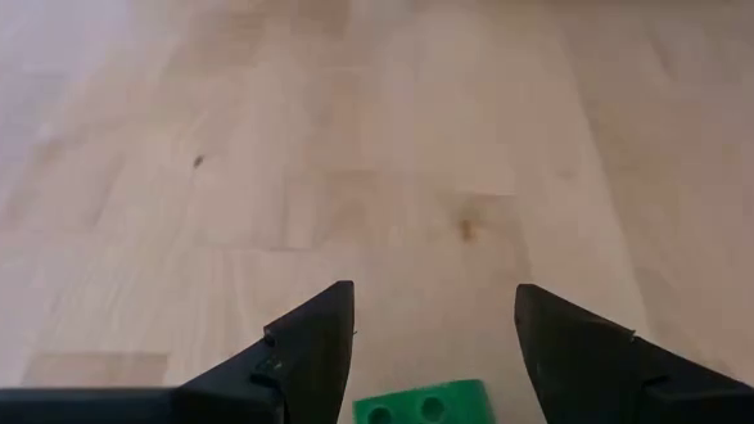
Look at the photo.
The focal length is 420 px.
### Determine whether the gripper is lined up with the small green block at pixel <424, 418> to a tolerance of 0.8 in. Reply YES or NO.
NO.

